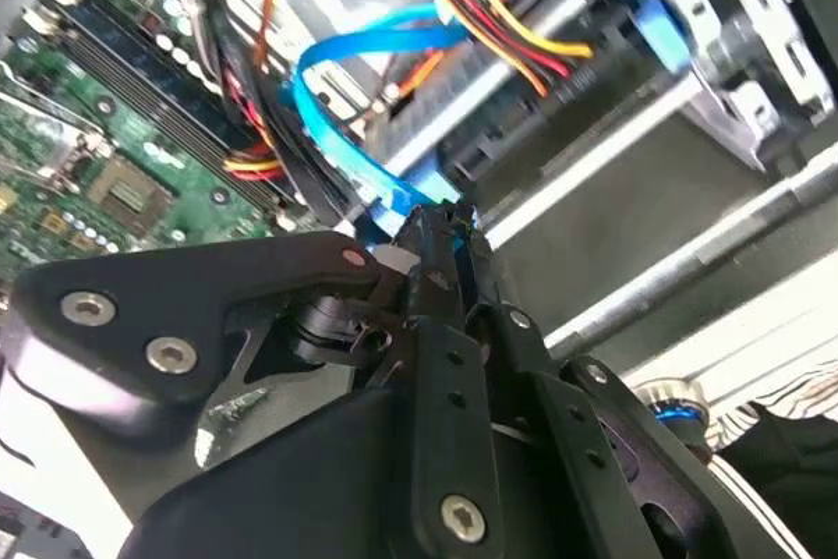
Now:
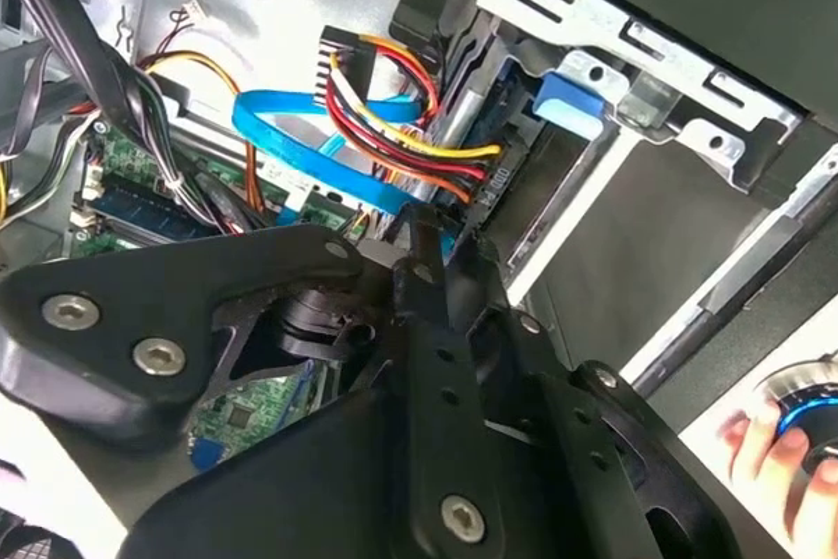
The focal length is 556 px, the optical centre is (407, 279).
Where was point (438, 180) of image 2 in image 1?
[521, 66]
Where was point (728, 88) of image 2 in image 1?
[800, 56]
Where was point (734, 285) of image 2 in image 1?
[728, 240]
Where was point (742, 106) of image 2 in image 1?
[803, 77]
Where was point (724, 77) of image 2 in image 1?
[801, 44]
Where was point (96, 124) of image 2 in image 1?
out of view
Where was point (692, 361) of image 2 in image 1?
[673, 300]
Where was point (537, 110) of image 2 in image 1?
[639, 25]
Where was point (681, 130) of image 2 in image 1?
[735, 91]
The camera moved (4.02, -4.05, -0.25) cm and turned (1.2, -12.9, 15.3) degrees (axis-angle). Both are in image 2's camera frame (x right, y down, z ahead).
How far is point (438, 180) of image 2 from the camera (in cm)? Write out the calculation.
Match in image 1: (521, 66)
Lens distortion: small
Without the rotation = (521, 66) rotated by (-1.2, 12.9, -15.3) degrees = (592, 25)
Disparity in y = 25 − 180 = -155 px
Pixels from centre = 25 − 279 = -254 px
Depth = (focal length × move down − pixels from centre × move ahead) / disparity = (556 × (-4.05) − (-254) × (-0.25)) / (-155) = (-2251.8 − 63.5) / (-155) = -2315.3 / (-155) = 14.9 cm
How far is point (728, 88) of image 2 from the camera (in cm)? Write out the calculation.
Match in image 1: (800, 56)
Lens distortion: small
Without the rotation = (800, 56) rotated by (-1.2, 12.9, -15.3) degrees = (925, -106)
Disparity in x = 925 − 728 = 197 px
Pixels from centre = 925 − 407 = 518 px
Depth = (focal length × move right − pixels from centre × move ahead) / disparity = (556 × 4.02 − 518 × (-0.25)) / 197 = (2235.12 − (-129.5)) / 197 = 2364.62 / 197 = 12.0 cm
